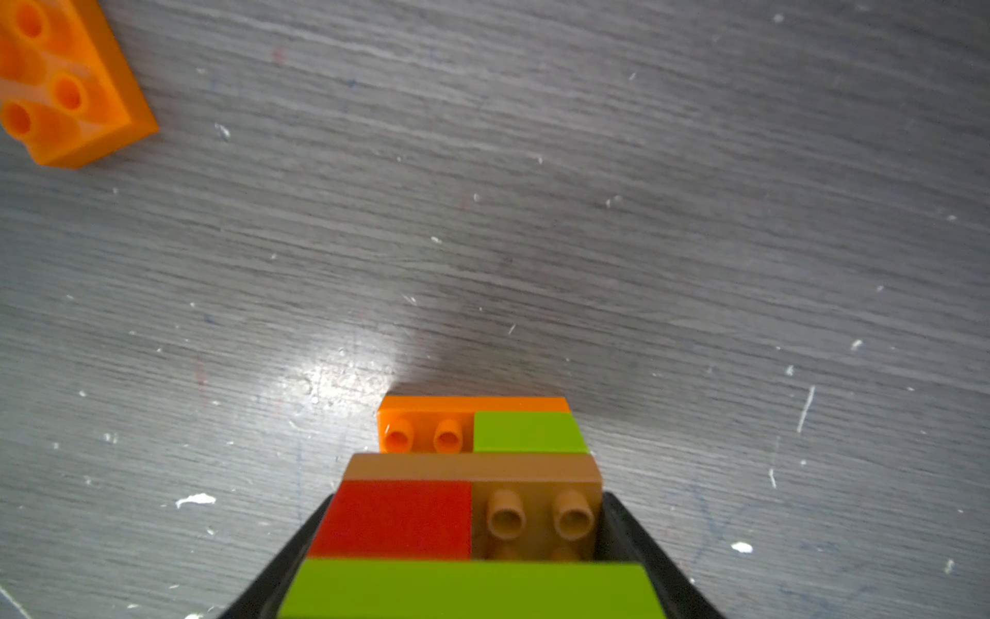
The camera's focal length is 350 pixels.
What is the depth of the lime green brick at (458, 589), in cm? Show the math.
Actual span: about 5.9 cm
Edge pixels: (290, 589), (652, 589)
Span in the image = 652 - 290 = 362 px
Depth = focal length * actual span / span in the image = 350 * 5.9 / 362 = 5.7 cm
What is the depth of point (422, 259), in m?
0.11
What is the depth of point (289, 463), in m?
0.13
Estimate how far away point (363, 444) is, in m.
0.12
